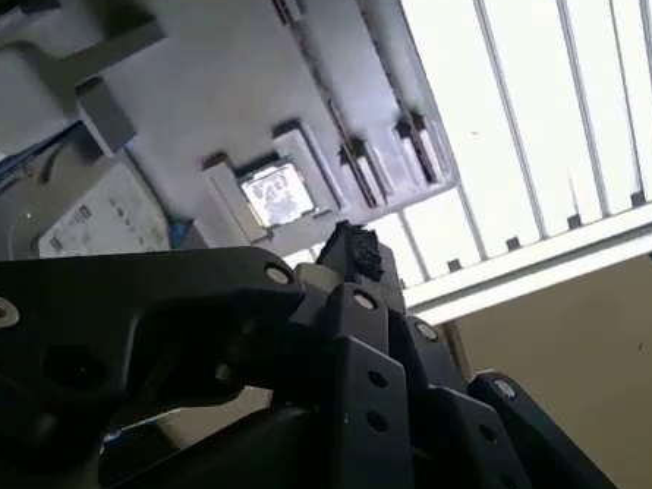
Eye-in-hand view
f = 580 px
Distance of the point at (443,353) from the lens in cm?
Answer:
The point at (443,353) sits about 11.7 cm away.
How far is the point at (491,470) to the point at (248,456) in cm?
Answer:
Roughly 3.4 cm.
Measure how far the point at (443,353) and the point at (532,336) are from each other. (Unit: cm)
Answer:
I get 139.2 cm.
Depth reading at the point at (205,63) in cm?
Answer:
Depth: 32.0 cm.
